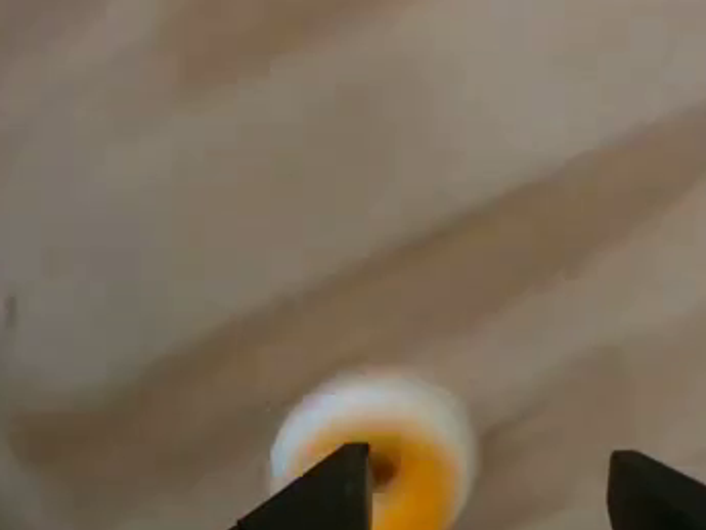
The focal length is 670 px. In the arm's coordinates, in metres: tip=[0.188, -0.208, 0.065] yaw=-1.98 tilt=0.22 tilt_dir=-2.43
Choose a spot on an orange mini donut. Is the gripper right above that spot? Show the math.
Orange mini donut: pixel (385, 412)
Where the gripper would land: (423, 319)
Gap right in the image ~ -0.011 m
Gap up in the image ~ -0.024 m
Image right, in the arm's axes = (cos(yaw), sin(yaw)) = (cos(-1.98), sin(-1.98)) = (-0.398, -0.917)
Image up, in the arm's axes = (-sin(yaw), cos(yaw)) = (0.917, -0.398)
Move = gap right * image right + gap up * image up = -0.011 * (-0.398, -0.917) + (-0.024) * (0.917, -0.398) = (-0.018, 0.020) m
Target = tip + move = (0.188, -0.208) + (-0.018, 0.020) = (0.170, -0.188) m
Distance to move = sqrt((-0.018)**2 + 0.020**2) = 0.027 m
Lined up (within 0.02 m)? 0.027 >= 0.02, so no
